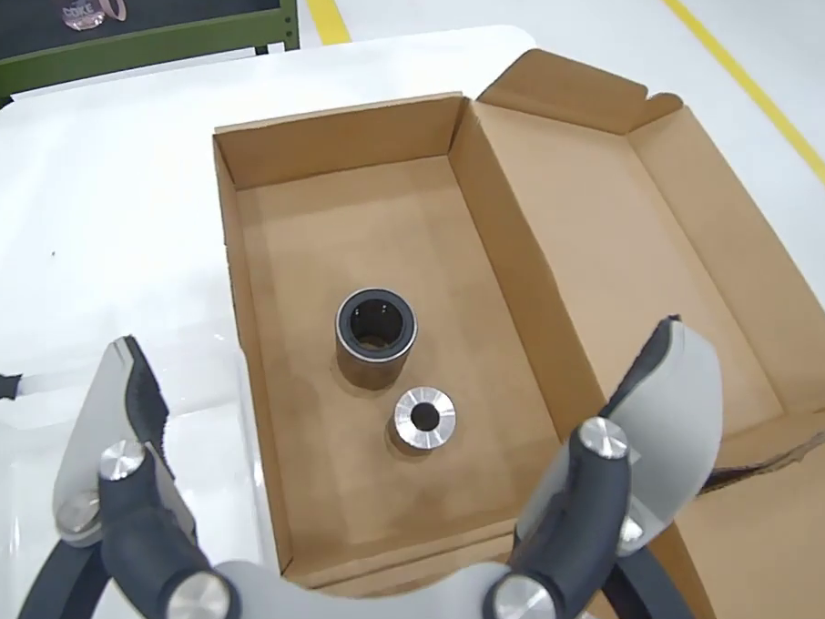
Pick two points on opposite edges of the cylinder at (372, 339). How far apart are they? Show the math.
Actual size ≈ 4.8 cm
Opposite edges: (336, 339), (414, 339)
Size in pixels = 414 − 336 = 78 px
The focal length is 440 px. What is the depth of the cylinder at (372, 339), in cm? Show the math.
Distance from the camera = focal length × actual size / size in pixels = 440 × 4.8 / 78 = 27.1 cm
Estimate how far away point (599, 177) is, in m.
0.38
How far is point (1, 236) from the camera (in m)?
0.36
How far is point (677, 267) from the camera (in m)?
0.36
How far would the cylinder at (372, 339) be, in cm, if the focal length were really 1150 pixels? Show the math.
Distance from the camera = focal length × actual size / size in pixels = 1150 × 4.8 / 78 = 70.8 cm
